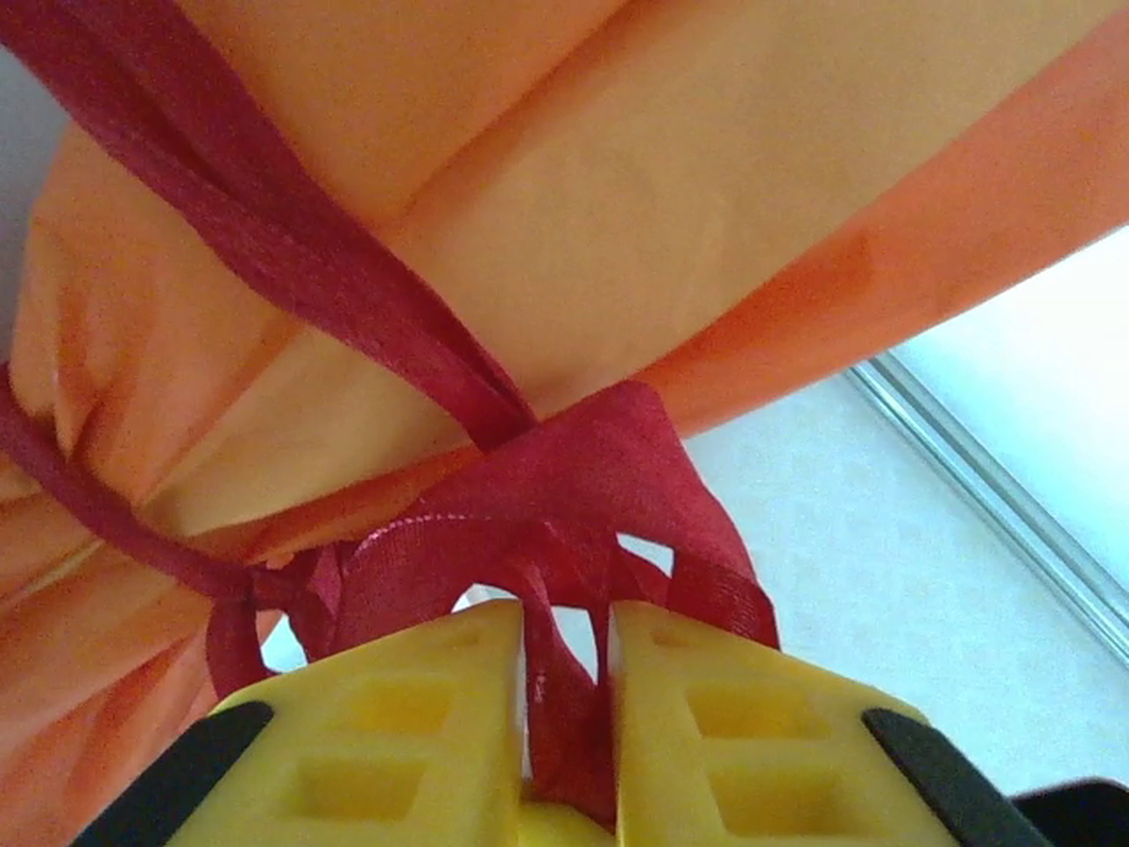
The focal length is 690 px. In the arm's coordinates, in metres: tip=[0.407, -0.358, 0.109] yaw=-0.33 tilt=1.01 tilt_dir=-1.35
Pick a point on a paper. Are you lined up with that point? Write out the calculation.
Paper: at (741, 177)
Where the gripper would land if lowered vertically: (546, 607)
Offset right in the image ≈ 0.045 m
Offset up in the image ≈ 0.035 m
Image right, in the arm's axes = (cos(yaw), sin(yaw)) = (cos(-0.33), sin(-0.33)) = (0.946, -0.324)
Image up, in the arm's axes = (-sin(yaw), cos(yaw)) = (0.324, 0.946)
Move = offset right × image right + offset up × image up = 0.045 × (0.946, -0.324) + 0.035 × (0.324, 0.946) = (0.054, 0.019) m
Target = tip + move = (0.407, -0.358) + (0.054, 0.019) = (0.461, -0.339) m
Length of the move = √(0.054² + 0.019²) = 0.057 m
Lined up (within 0.02 m)? 0.057 ≥ 0.02, so no
